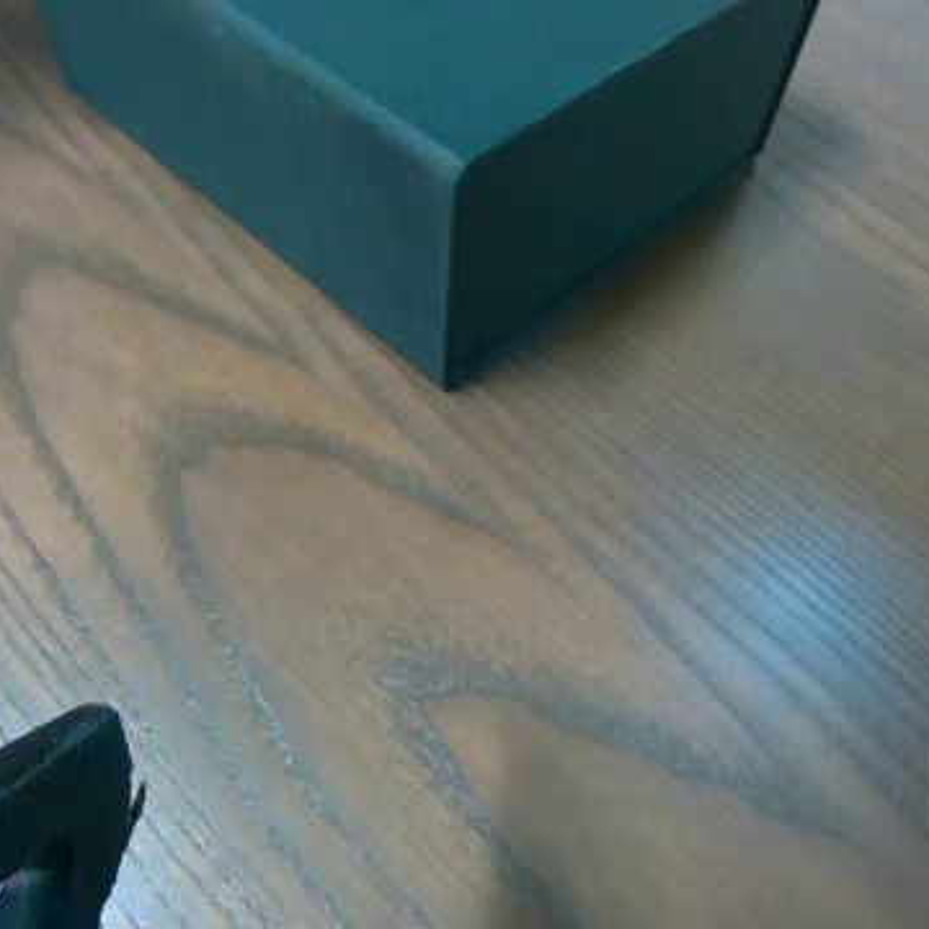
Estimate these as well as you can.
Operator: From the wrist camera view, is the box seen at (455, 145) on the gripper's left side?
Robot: Yes.
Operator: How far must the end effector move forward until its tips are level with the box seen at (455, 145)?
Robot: 5 in.
